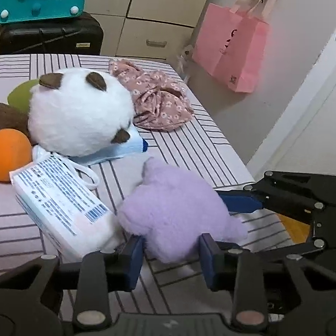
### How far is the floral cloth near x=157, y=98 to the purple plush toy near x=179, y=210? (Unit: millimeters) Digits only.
155

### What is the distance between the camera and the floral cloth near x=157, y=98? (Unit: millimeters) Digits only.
278

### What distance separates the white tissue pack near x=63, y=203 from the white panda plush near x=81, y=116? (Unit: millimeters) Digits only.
61

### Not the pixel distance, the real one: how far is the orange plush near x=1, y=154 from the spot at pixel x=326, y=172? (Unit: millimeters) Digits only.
1301

